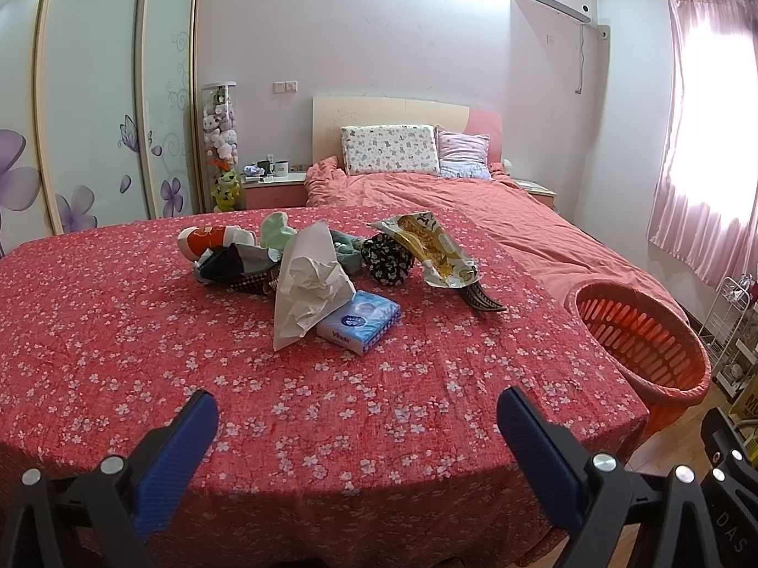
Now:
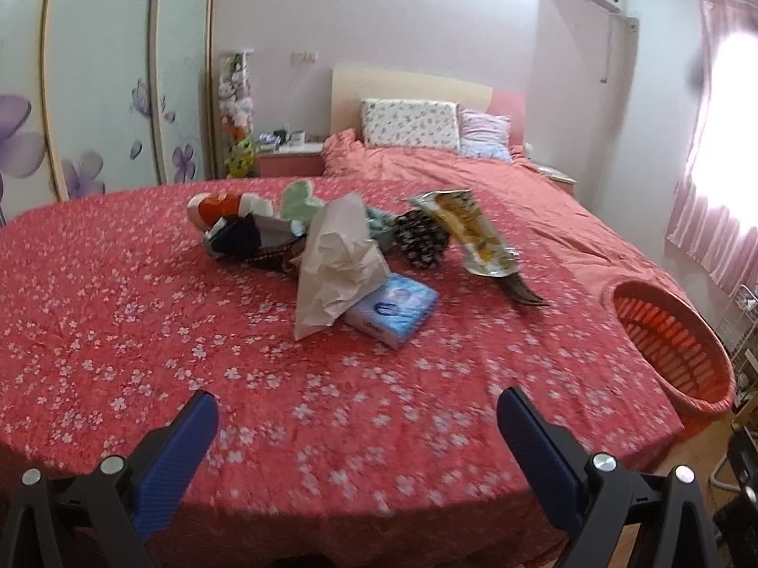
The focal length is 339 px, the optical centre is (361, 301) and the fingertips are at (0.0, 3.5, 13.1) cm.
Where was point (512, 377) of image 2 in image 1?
[469, 375]
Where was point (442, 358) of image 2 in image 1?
[404, 361]
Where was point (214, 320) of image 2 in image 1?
[204, 337]
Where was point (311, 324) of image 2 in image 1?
[286, 336]
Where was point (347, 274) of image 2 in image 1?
[315, 292]
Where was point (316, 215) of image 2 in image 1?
[288, 242]
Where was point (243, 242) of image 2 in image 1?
[228, 270]
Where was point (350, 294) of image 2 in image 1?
[318, 309]
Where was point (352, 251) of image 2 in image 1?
[318, 272]
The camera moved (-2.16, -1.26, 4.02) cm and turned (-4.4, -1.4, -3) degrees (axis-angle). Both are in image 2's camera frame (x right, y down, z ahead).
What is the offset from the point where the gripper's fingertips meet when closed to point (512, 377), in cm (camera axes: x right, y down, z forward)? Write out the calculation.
Same point in image 1: (469, 375)
Lens distortion: too large to triangulate
Estimated depth ≈ 25.1 cm
Right of the camera ≈ 12.3 cm
Down from the camera ≈ 6.1 cm
Offset = (right, down, depth) - fingertips = (12.3, 6.1, 25.1) - (0.0, 3.5, 13.1) = (12.3, 2.6, 12.0) cm
Between the fingers? no
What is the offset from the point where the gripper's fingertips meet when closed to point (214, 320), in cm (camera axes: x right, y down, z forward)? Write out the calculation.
Same point in image 1: (204, 337)
Lens distortion: too large to triangulate
Estimated depth ≈ 27.9 cm
Right of the camera ≈ -13.0 cm
Down from the camera ≈ 1.6 cm
Offset = (right, down, depth) - fingertips = (-13.0, 1.6, 27.9) - (0.0, 3.5, 13.1) = (-13.0, -1.9, 14.8) cm
Between the fingers? no
